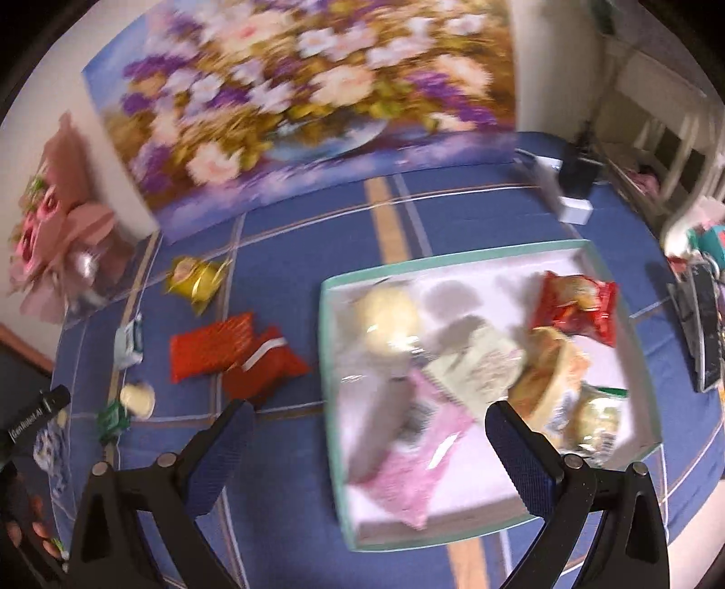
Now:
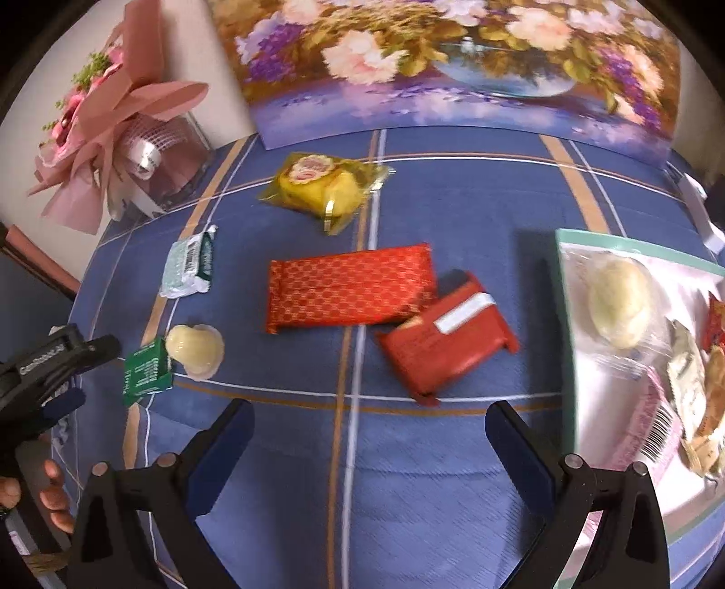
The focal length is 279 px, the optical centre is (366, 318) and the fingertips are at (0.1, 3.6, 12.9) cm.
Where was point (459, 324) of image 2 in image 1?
[253, 364]
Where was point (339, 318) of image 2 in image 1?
[205, 368]
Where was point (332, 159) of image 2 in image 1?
[195, 260]
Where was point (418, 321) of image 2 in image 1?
[234, 365]
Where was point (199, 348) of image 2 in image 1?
[140, 398]
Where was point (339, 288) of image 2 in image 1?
[204, 350]
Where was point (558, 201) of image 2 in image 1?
[363, 243]
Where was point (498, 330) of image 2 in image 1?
[277, 363]
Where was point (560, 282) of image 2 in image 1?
[321, 322]
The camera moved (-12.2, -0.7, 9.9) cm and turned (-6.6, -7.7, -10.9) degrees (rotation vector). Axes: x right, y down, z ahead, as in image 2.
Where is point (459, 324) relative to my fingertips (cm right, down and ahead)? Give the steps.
In image 1: (253, 364)
Lens distortion: too large to triangulate
Estimated depth ≈ 14.7 cm
Right of the camera ≈ 5.1 cm
Down from the camera ≈ 0.3 cm
Offset = (right, down, depth) − fingertips = (5.1, 0.3, 14.7) − (0.1, 3.6, 12.9) = (5.0, -3.3, 1.8) cm
Is that point where the fingertips would close? no
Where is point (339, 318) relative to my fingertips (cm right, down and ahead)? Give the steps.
In image 1: (205, 368)
Lens distortion: too large to triangulate
Estimated depth ≈ 18.2 cm
Right of the camera = (x − centre x) × depth ÷ focal length = (339 − 366) × 18.2 ÷ 279 = -1.8 cm
Down from the camera = (y − centre y) × depth ÷ focal length = (318 − 318) × 18.2 ÷ 279 = 0.0 cm
Offset = (right, down, depth) − fingertips = (-1.8, 0.0, 18.2) − (0.1, 3.6, 12.9) = (-1.9, -3.6, 5.3) cm
Is that point where the fingertips would close? no
